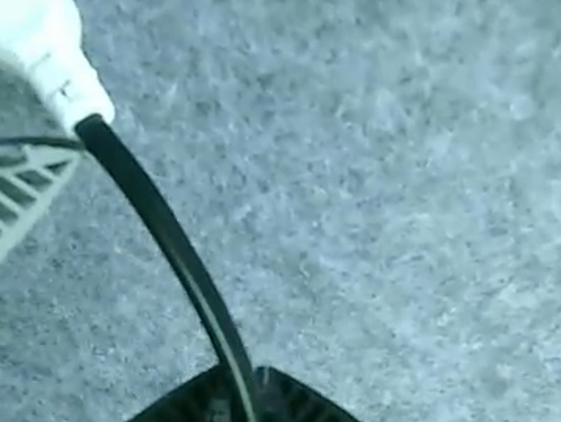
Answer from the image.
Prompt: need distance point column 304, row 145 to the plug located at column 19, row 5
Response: Approximately 64 mm.

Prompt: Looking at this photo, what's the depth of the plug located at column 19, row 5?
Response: Approximately 130 mm.

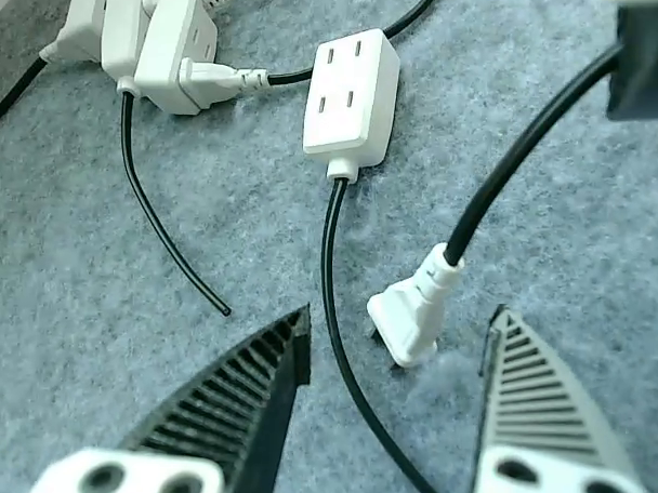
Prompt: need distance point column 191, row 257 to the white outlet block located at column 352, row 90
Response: Approximately 96 mm.

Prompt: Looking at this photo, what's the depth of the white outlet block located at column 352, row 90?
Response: Approximately 178 mm.

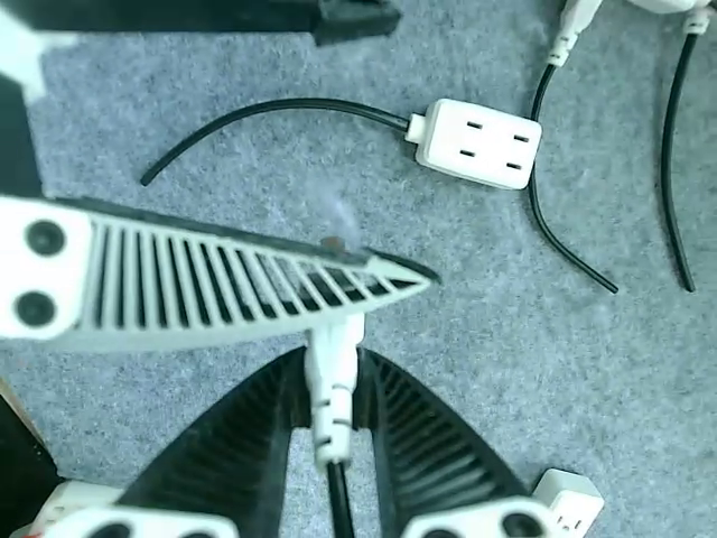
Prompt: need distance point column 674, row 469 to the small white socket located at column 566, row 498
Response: Approximately 81 mm.

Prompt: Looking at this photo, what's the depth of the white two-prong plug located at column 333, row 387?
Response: Approximately 105 mm.

